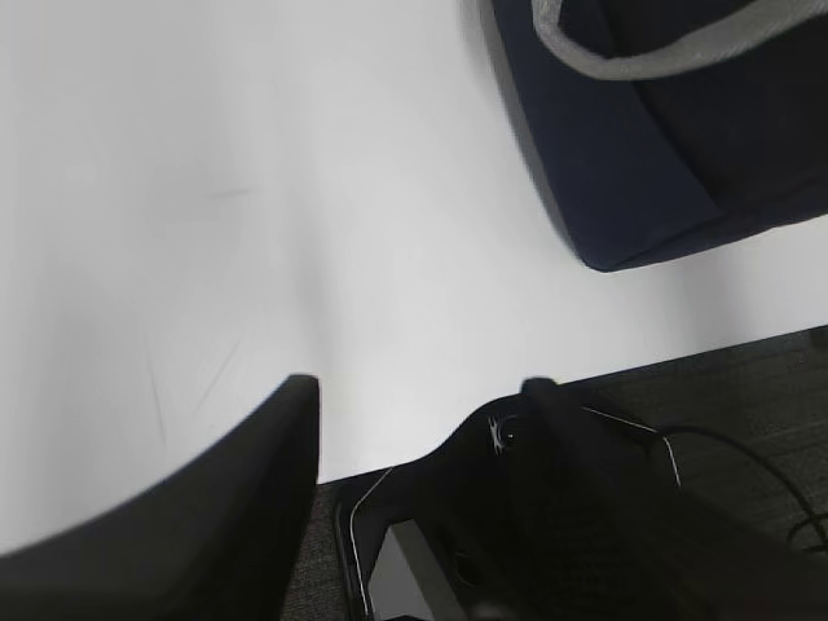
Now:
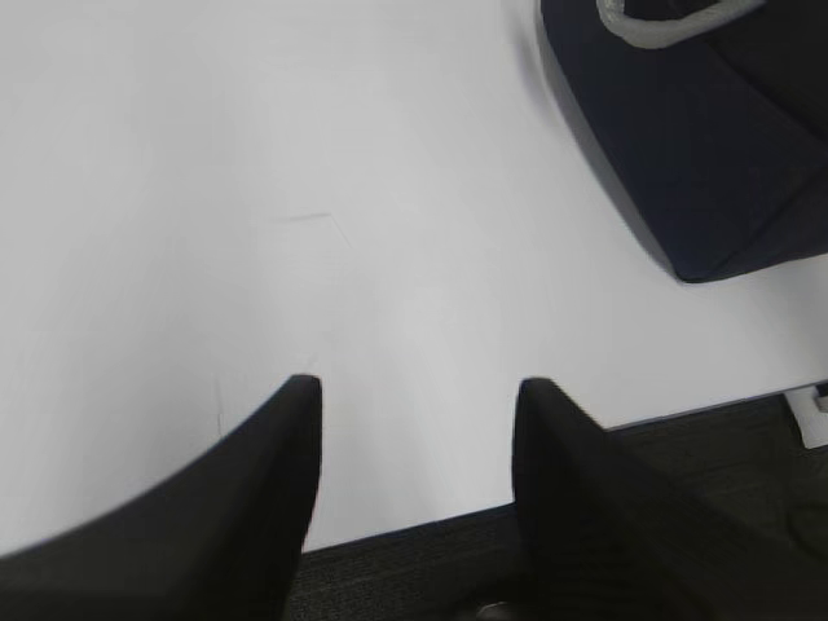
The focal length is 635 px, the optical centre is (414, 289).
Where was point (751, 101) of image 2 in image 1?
[653, 146]
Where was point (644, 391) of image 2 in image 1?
[539, 365]
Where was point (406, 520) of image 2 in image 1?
[329, 475]
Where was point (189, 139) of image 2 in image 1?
[112, 95]
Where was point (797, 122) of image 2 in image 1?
[687, 181]
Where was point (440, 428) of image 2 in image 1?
[361, 398]
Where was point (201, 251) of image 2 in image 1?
[134, 225]
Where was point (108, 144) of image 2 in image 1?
[27, 100]
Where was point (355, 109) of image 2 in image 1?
[285, 64]
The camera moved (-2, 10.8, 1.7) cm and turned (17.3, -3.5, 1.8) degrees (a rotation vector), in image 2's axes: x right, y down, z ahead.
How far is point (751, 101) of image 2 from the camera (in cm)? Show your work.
In image 1: (653, 146)
Lens distortion: small
Without the rotation = (653, 146) rotated by (-17.3, 3.5, -1.8) degrees = (691, 331)
Disparity in y = 331 - 101 = 230 px
Pixels from centre = 331 - 289 = 42 px
Depth = (focal length * move down - pixels from centre * move ahead) / disparity = (635 * 10.8 - 42 * 1.7) / 230 = (6858 - 71.4) / 230 = 6786.6 / 230 = 29.5 cm
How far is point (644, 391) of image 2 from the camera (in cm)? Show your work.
In image 1: (539, 365)
Lens distortion: small
Without the rotation = (539, 365) rotated by (-17.3, 3.5, -1.8) degrees = (599, 571)
Disparity in y = 571 - 391 = 180 px
Pixels from centre = 571 - 289 = 282 px
Depth = (focal length * move down - pixels from centre * move ahead) / disparity = (635 * 10.8 - 282 * 1.7) / 180 = (6858 - 479.4) / 180 = 6378.6 / 180 = 35.4 cm
